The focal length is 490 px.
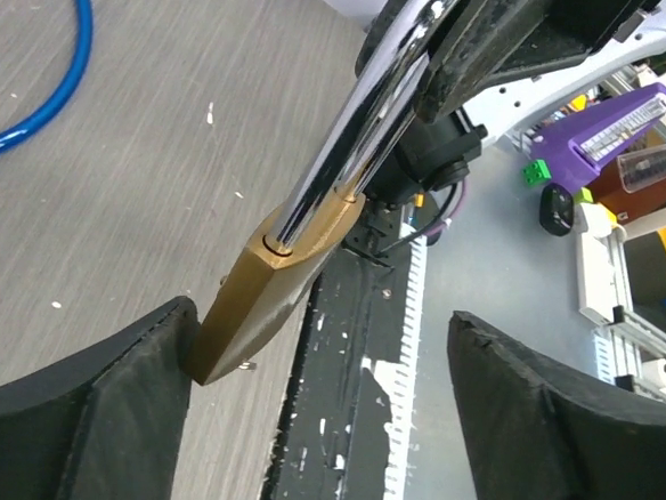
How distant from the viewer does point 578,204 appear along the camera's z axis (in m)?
0.81

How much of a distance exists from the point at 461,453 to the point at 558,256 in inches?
15.48

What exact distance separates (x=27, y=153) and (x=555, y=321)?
656mm

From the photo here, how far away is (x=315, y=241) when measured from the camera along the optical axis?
0.11m

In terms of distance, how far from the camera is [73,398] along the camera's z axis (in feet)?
0.25

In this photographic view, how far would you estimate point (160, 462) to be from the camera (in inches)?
4.36

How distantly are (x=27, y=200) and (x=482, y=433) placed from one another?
0.37 m

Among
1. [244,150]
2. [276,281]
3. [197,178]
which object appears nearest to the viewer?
[276,281]

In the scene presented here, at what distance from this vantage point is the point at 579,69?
0.42m

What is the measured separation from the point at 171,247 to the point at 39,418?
0.36 metres

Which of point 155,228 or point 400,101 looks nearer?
point 400,101

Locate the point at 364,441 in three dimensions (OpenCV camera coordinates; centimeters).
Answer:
(2.8, 17.3, 44.3)

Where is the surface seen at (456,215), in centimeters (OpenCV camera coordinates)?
(16.3, -4.6, 65.0)

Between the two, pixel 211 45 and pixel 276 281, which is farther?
pixel 211 45

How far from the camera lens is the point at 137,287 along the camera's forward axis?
0.39 meters

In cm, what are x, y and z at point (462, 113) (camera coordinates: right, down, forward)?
(12.0, -12.7, 45.8)

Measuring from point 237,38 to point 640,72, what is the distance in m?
1.14

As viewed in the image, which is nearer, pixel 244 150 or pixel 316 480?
pixel 316 480

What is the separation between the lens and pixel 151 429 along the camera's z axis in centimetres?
10.5

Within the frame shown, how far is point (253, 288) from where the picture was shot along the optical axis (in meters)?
0.11

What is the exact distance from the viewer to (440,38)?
89mm

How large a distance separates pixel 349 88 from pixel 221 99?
0.19 m

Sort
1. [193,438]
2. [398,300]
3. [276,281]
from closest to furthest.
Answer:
[276,281], [193,438], [398,300]
